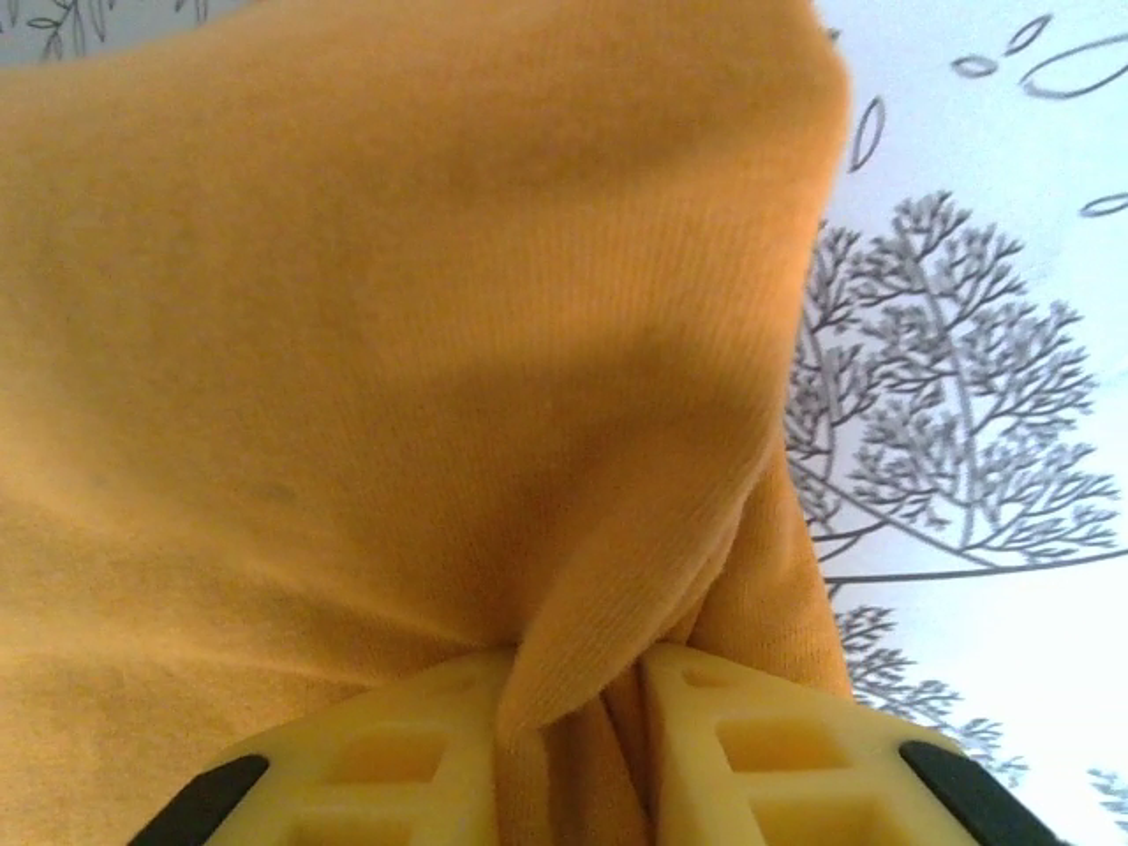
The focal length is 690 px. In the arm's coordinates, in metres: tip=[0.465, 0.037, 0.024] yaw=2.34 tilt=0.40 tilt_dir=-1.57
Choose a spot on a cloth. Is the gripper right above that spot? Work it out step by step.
Cloth: pixel (400, 300)
Going straight down, the gripper lands at: (583, 675)
Offset right in the picture ≈ -0.020 m
Offset up in the picture ≈ 0.051 m
Picture right, in the arm's axes = (cos(yaw), sin(yaw)) = (cos(2.34), sin(2.34)) = (-0.696, 0.718)
Picture up, in the arm's axes = (-sin(yaw), cos(yaw)) = (-0.718, -0.696)
Move = offset right · picture right + offset up · picture up = -0.020 · (-0.696, 0.718) + 0.051 · (-0.718, -0.696) = (-0.023, -0.050) m
Target = tip + move = (0.465, 0.037) + (-0.023, -0.050) = (0.442, -0.013) m
Distance to move = √((-0.023)² + (-0.050)²) = 0.055 m
Lined up (within 0.02 m)? 0.055 ≥ 0.02, so no
